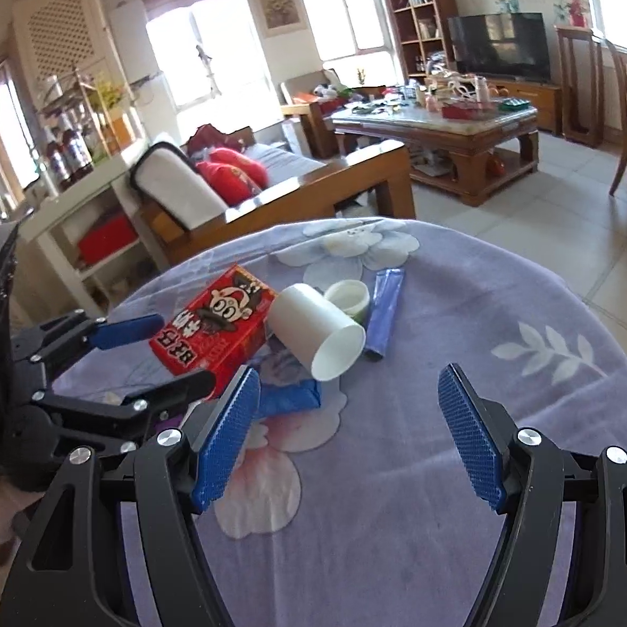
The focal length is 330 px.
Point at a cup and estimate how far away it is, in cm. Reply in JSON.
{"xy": [316, 329], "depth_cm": 18.0}
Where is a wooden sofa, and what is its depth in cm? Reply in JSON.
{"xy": [301, 191], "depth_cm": 93.2}
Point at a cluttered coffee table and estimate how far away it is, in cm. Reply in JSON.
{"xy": [433, 123], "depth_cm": 155.3}
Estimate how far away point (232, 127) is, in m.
2.885
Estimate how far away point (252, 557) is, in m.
0.131
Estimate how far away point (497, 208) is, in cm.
157.8
